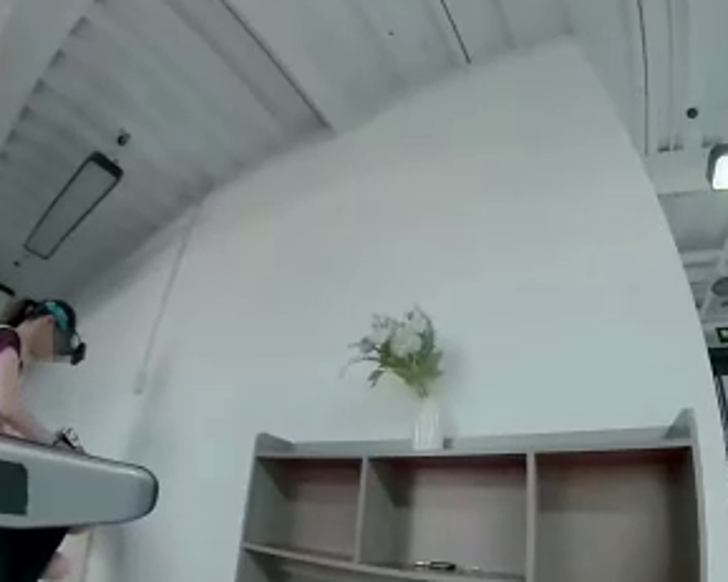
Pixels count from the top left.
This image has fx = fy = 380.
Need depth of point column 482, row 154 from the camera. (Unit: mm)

1496 mm.

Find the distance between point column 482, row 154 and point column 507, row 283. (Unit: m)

0.653 m.

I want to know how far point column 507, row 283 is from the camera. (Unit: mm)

1094 mm.

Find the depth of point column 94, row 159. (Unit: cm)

208.9 cm.

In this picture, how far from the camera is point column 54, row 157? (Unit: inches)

95.7 in.

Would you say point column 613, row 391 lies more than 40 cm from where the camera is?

Yes.

